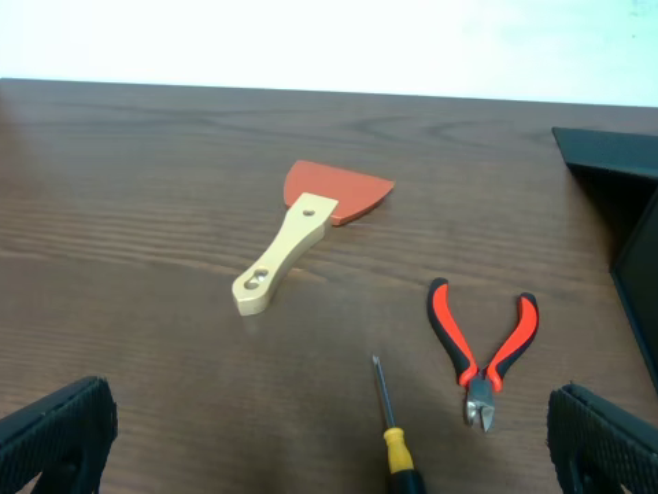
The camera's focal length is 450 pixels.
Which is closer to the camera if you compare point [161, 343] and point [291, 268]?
point [161, 343]

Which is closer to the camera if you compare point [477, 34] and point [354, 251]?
point [354, 251]

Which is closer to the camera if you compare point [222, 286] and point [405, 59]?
point [222, 286]

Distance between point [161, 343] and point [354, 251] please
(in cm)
15.5 centimeters

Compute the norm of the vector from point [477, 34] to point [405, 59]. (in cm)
9.0 centimeters

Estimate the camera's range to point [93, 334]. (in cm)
29.4 centimeters

